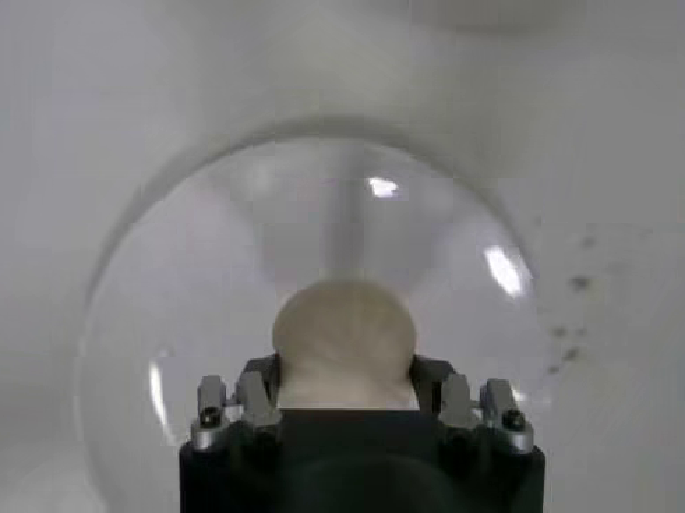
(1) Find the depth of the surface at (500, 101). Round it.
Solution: 36 cm
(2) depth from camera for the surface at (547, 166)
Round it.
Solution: 37 cm
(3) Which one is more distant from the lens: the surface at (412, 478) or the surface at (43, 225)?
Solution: the surface at (43, 225)
